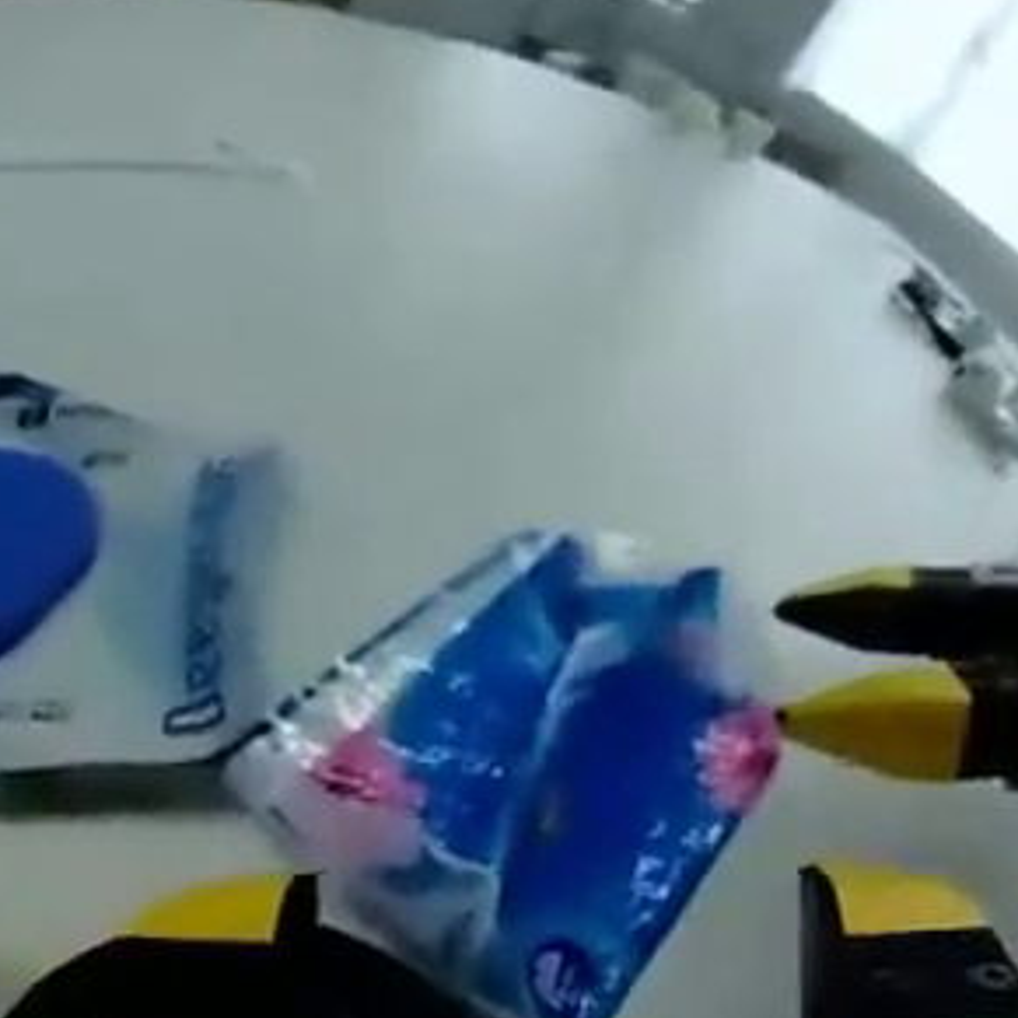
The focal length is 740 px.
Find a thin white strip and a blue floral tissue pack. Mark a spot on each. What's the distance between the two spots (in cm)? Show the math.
Thin white strip: pixel (47, 162), depth: about 27.9 cm
Blue floral tissue pack: pixel (536, 767), depth: about 16.2 cm
Difference in the image plane: about 35.7 cm
Depth difference = 27.9 - 16.2 = 11.7 cm
Total distance = sqrt(difference in the image plane^2 + depth difference^2) = sqrt(35.7^2 + 11.7^2) = 37.6 cm
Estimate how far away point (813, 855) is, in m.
0.215
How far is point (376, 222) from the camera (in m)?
0.361
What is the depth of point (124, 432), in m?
0.193
